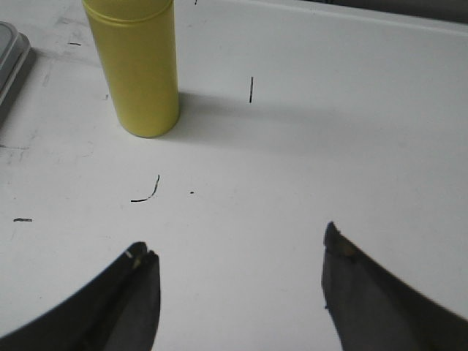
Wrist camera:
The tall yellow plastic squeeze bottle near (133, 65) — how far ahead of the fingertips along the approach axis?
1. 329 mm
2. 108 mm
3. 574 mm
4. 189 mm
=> 4
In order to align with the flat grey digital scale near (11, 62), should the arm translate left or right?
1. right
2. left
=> 2
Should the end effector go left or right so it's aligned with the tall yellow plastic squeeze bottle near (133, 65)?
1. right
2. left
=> 2
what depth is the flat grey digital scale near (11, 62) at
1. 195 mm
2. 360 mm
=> 2
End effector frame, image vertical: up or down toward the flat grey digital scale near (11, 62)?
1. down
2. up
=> 2
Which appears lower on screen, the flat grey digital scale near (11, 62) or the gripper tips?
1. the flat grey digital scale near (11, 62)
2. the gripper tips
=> 2
